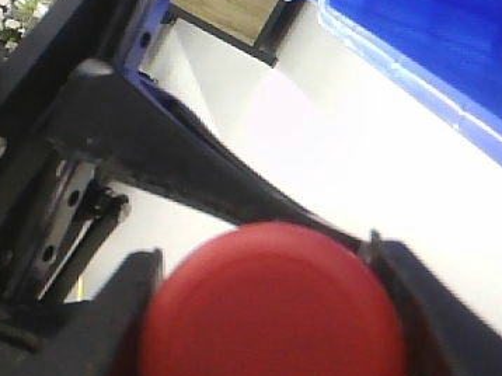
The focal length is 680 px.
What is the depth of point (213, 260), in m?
0.092
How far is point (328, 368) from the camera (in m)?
0.086
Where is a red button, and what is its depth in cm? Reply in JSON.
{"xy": [275, 350], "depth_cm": 8.7}
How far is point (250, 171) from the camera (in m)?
0.167
